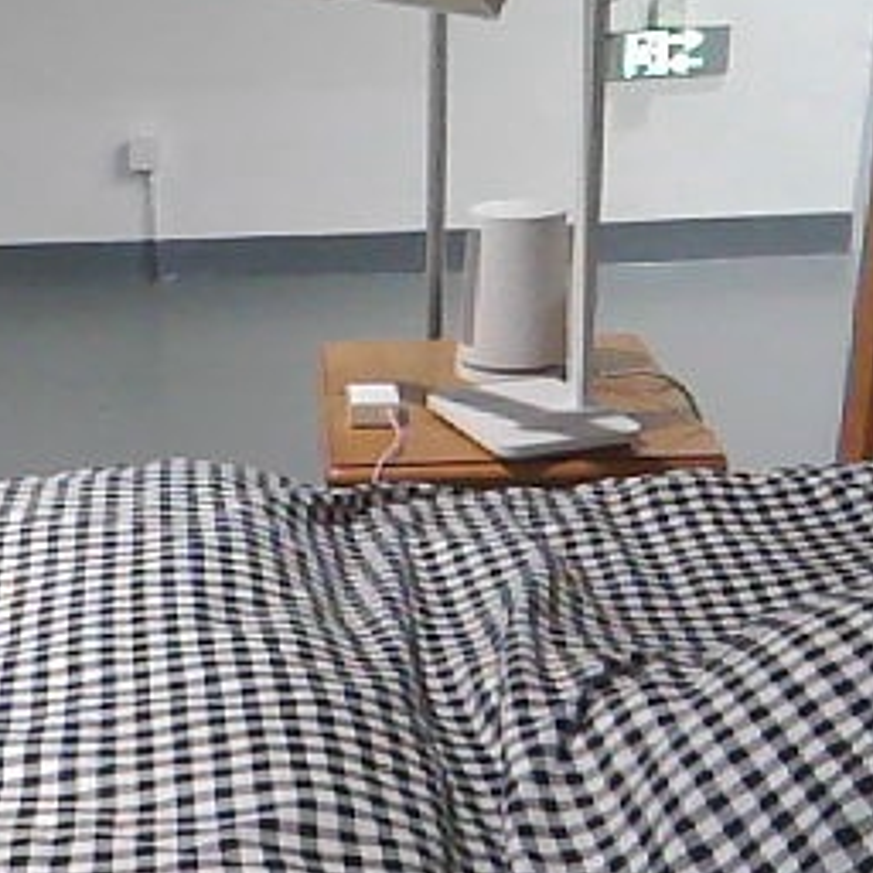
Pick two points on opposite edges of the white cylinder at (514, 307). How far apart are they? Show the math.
Real span ≈ 18.4 cm
Endpoints: (510, 369), (522, 199)
Span in the image = √((522 − 510)² + (369 − 199)²) = 170 px
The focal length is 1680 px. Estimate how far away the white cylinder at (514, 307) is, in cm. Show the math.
Distance = focal length × real span ÷ span in the image = 1680 × 18.4 ÷ 170 = 181.8 cm
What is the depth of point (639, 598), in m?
1.254
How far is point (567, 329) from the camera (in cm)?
189.2
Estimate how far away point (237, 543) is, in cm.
123.8
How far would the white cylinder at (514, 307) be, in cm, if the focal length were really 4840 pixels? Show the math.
Distance = focal length × real span ÷ span in the image = 4840 × 18.4 ÷ 170 = 523.9 cm
